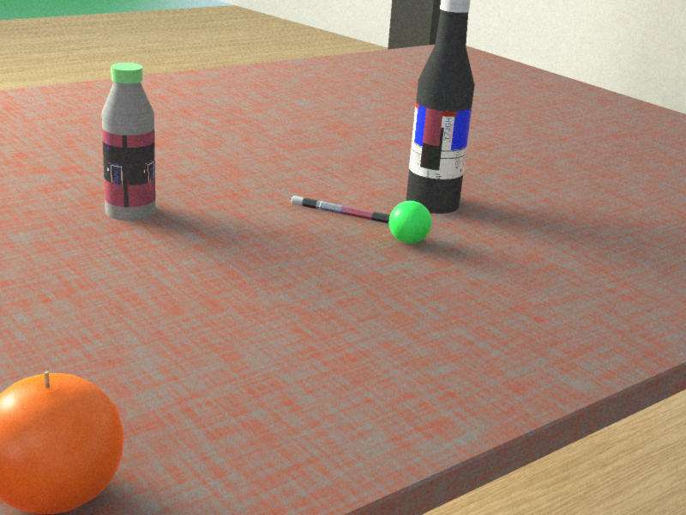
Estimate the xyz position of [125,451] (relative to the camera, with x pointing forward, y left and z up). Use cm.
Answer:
(63.4, 14.3, -12.8)

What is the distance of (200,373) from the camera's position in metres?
0.726

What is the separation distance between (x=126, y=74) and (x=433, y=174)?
33.5cm

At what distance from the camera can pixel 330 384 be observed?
0.725m

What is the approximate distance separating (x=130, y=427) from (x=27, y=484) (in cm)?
12.7

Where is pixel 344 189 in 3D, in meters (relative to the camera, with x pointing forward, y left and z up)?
(1.103, -0.001, 0.078)

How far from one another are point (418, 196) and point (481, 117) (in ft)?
1.318

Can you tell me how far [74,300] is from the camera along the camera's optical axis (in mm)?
817

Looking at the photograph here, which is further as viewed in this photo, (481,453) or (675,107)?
(675,107)

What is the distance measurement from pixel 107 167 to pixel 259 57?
3.754 m

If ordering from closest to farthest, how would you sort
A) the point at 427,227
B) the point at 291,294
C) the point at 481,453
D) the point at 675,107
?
the point at 481,453 → the point at 291,294 → the point at 427,227 → the point at 675,107

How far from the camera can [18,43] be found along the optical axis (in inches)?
179.08

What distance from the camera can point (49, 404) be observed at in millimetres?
546

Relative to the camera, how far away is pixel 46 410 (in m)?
0.543

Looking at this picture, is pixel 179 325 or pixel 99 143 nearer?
pixel 179 325

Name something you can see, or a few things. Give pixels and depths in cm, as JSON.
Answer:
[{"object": "ball", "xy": [410, 221], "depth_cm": 94.8}]

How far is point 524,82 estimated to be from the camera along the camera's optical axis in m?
1.616

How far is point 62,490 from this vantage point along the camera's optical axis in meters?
0.542
